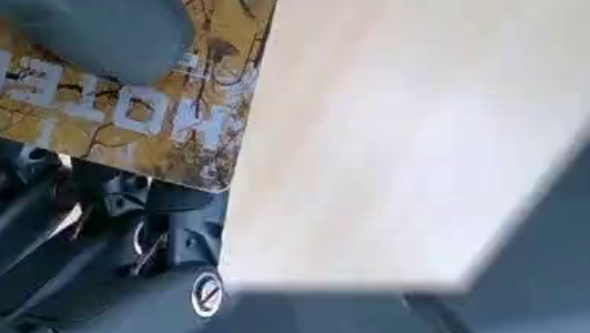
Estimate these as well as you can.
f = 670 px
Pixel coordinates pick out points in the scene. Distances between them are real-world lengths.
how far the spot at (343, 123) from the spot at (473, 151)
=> about 10.0 centimeters
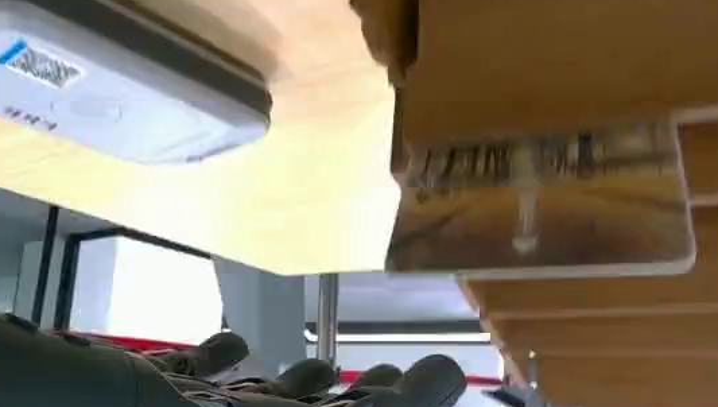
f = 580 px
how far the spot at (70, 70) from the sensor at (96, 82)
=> about 1.0 centimeters
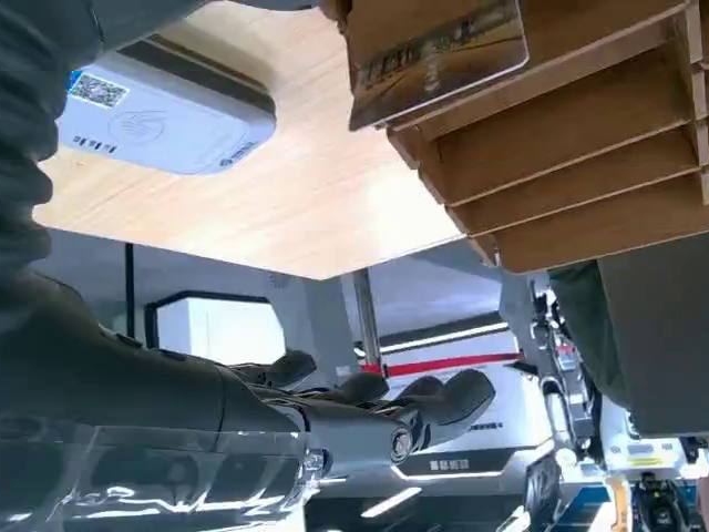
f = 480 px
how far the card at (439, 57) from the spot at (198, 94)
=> about 15.8 centimeters
